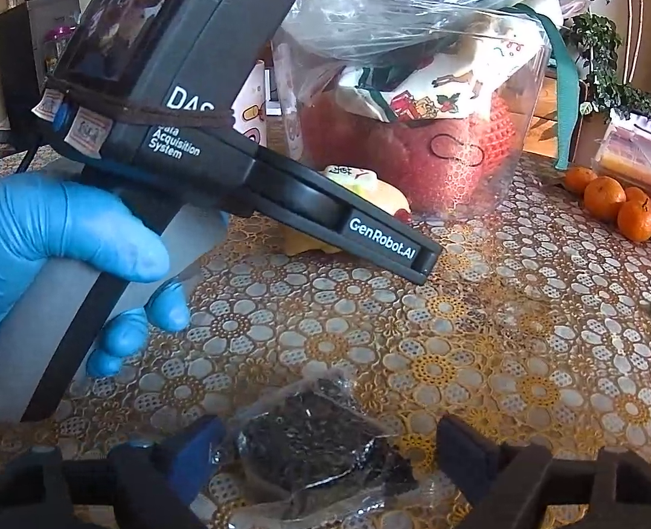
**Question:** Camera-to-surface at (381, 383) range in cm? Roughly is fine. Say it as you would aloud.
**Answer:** Eighteen centimetres

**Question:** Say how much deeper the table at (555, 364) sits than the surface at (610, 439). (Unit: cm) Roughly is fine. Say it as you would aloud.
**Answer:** Four centimetres

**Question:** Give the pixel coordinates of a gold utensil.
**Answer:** No gold utensil in view

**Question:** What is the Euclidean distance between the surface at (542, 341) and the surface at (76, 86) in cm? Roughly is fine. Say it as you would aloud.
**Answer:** Twenty-two centimetres

